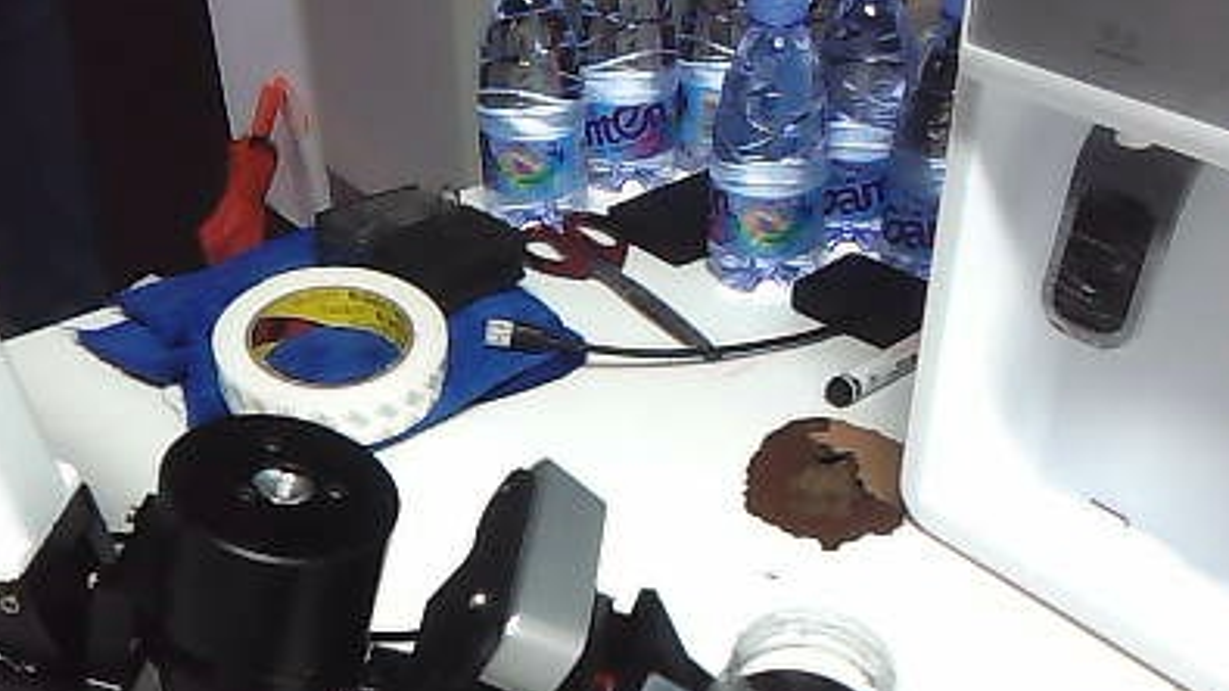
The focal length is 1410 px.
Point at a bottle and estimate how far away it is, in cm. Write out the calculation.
Location: (770, 163)
Edges: (714, 133), (822, 133)
Size in pixels = 822 - 714 = 108 px
Actual size ≈ 6.1 cm
Depth = focal length × actual size / size in pixels = 1410 × 6.1 / 108 = 79.6 cm
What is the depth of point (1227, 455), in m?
0.56
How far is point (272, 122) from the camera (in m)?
2.50
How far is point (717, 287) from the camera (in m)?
0.84
